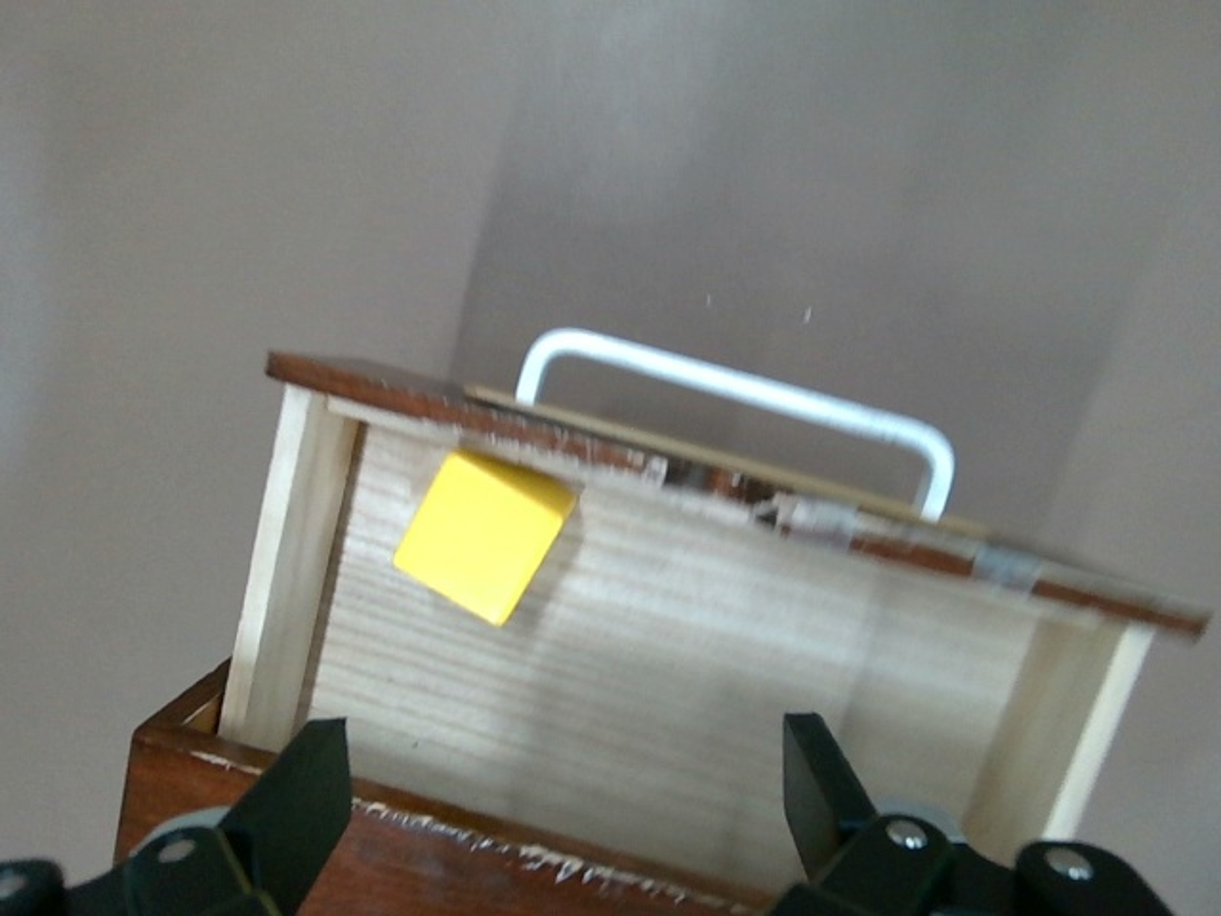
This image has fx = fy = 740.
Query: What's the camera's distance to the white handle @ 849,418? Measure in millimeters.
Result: 276 mm
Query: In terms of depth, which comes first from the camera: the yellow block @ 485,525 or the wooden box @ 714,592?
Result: the yellow block
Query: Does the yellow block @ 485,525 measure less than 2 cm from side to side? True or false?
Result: false
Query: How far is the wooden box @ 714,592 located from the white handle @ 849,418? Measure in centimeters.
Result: 9.5 cm
